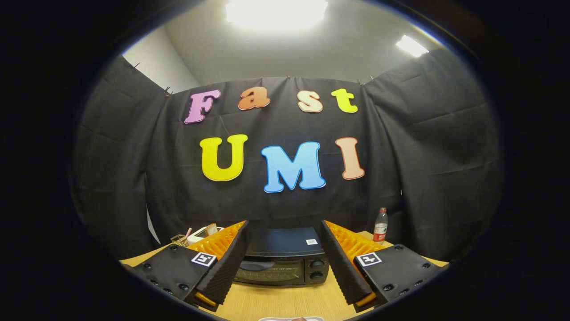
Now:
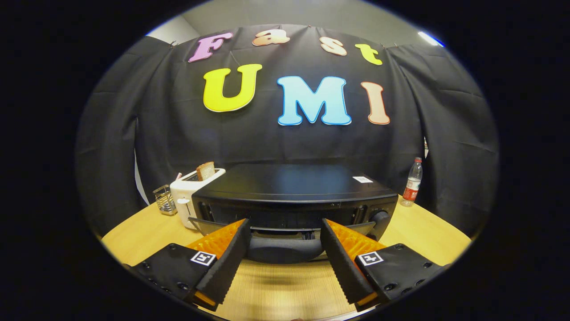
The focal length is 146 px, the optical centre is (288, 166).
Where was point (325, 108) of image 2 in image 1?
[302, 175]
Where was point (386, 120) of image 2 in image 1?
[360, 173]
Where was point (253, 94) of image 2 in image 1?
[242, 167]
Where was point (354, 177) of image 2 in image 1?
[307, 242]
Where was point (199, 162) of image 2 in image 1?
[204, 220]
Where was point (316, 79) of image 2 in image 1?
[294, 146]
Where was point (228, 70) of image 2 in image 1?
[219, 140]
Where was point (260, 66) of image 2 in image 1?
[245, 137]
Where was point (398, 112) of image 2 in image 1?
[373, 157]
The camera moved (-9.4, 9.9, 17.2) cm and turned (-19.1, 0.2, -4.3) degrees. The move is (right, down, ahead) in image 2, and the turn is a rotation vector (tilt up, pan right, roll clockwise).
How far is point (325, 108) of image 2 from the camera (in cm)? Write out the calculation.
Match in image 1: (302, 175)
Lens distortion: too large to triangulate
Depth ≈ 63.9 cm
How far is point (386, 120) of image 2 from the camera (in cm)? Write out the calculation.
Match in image 1: (360, 173)
Lens distortion: too large to triangulate
Depth ≈ 66.7 cm
